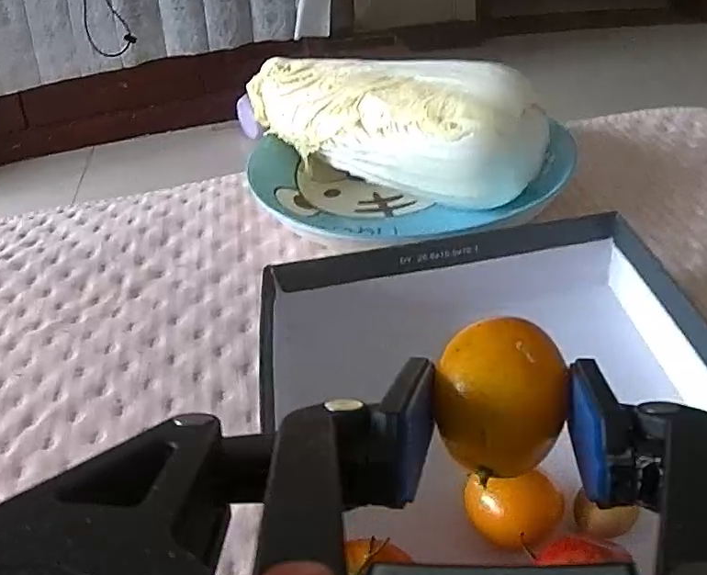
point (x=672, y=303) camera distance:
26.8 cm
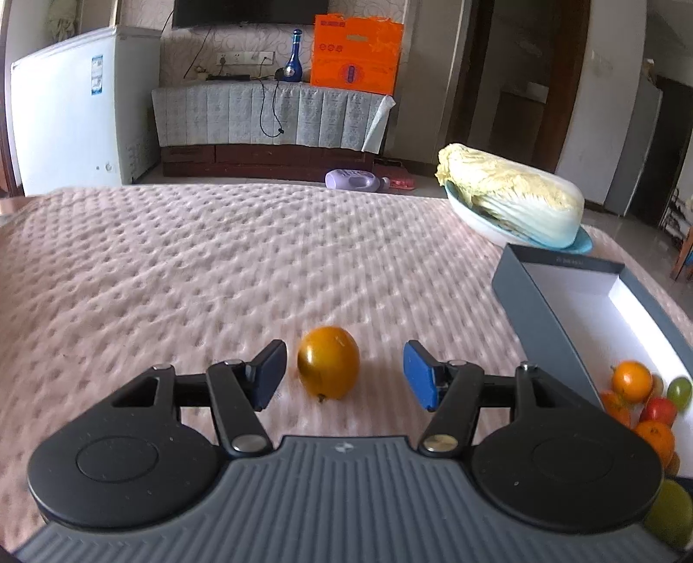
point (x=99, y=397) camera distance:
12.9 cm
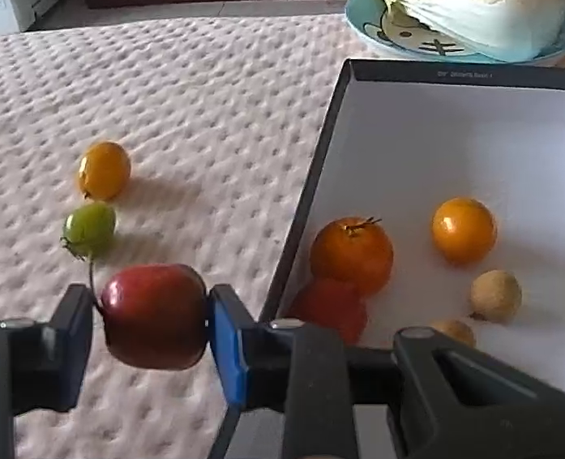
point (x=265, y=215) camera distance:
34.5 cm
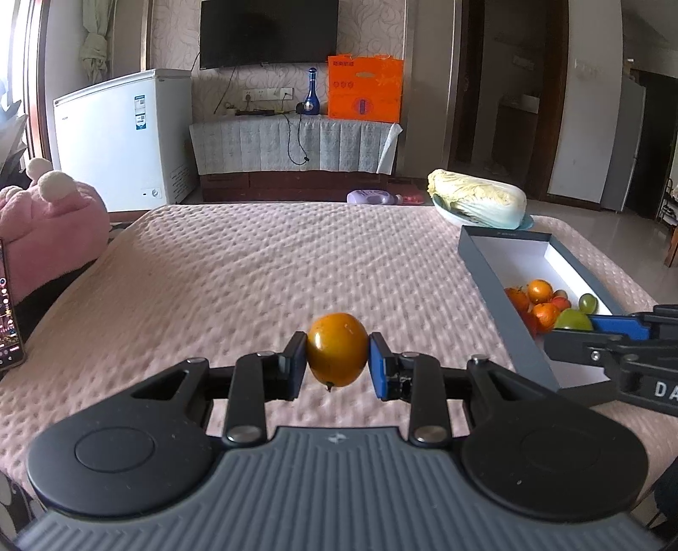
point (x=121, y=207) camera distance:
158.6 cm
